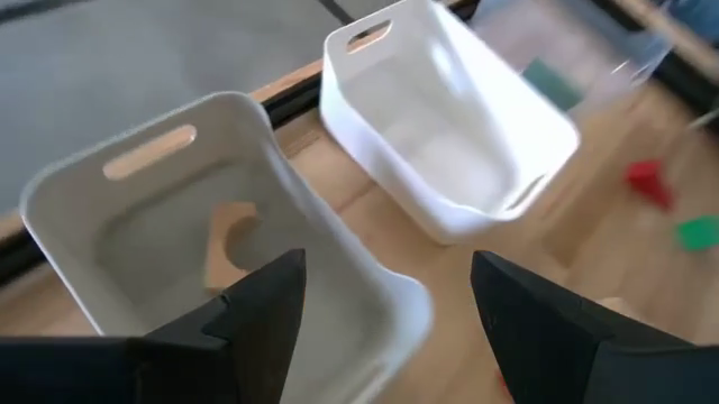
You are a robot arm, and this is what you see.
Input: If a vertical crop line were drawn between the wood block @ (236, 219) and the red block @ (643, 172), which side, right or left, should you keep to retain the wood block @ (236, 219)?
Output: left
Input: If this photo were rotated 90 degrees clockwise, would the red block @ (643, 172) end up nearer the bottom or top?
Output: bottom
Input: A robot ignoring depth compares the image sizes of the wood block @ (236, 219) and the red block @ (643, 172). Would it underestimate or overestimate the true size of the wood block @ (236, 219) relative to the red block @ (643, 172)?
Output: overestimate
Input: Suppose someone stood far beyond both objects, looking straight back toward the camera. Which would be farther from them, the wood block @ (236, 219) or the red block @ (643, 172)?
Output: the wood block
